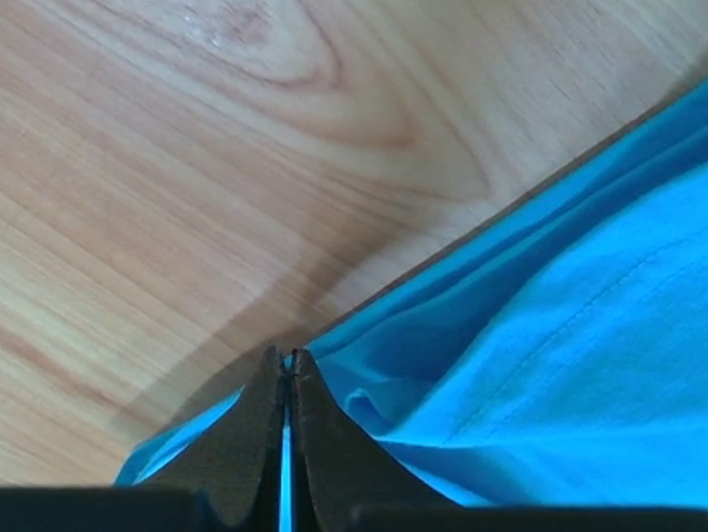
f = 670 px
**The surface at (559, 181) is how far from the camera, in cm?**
about 12.8 cm

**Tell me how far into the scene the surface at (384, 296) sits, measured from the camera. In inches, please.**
about 6.0 in

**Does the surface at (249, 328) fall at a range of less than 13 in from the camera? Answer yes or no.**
yes

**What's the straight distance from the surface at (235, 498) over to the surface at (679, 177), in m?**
about 0.087 m

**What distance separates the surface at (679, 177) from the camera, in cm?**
about 11.3 cm

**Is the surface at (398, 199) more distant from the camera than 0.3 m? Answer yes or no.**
no

